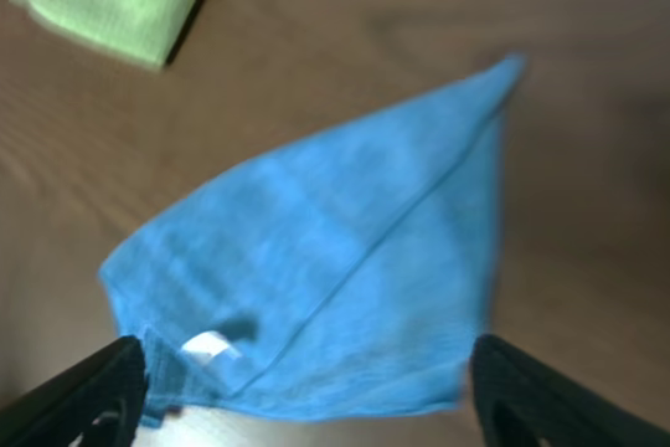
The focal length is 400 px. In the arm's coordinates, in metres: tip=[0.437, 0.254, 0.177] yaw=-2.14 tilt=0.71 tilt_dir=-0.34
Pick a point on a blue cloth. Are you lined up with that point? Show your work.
Blue cloth: pixel (321, 258)
Going straight down, the gripper lands at: (355, 343)
Gap right in the image ≈ -0.022 m
Gap up in the image ≈ 0.056 m
Image right, in the arm's axes = (cos(yaw), sin(yaw)) = (cos(-2.14), sin(-2.14)) = (-0.539, -0.842)
Image up, in the arm's axes = (-sin(yaw), cos(yaw)) = (0.842, -0.539)
Move = gap right · image right + gap up · image up = -0.022 · (-0.539, -0.842) + 0.056 · (0.842, -0.539) = (0.059, -0.012) m
New position = tip + move = (0.437, 0.254) + (0.059, -0.012) = (0.496, 0.242) m
Distance to move = √(0.059² + (-0.012)²) = 0.060 m
Lined up (within 0.02 m)? 0.060 ≥ 0.02, so no
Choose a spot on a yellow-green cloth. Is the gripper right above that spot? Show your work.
Yellow-green cloth: pixel (130, 29)
Going straight down, the gripper lands at: (355, 343)
Gap right in the image ≈ -0.172 m
Gap up in the image ≈ 0.243 m
Image right, in the arm's axes = (cos(yaw), sin(yaw)) = (cos(-2.14), sin(-2.14)) = (-0.539, -0.842)
Image up, in the arm's axes = (-sin(yaw), cos(yaw)) = (0.842, -0.539)
Move = gap right · image right + gap up · image up = -0.172 · (-0.539, -0.842) + 0.243 · (0.842, -0.539) = (0.297, 0.014) m
New position = tip + move = (0.437, 0.254) + (0.297, 0.014) = (0.734, 0.268) m
Distance to move = √(0.297² + 0.014²) = 0.297 m
Lined up (within 0.02 m)? 0.297 ≥ 0.02, so no
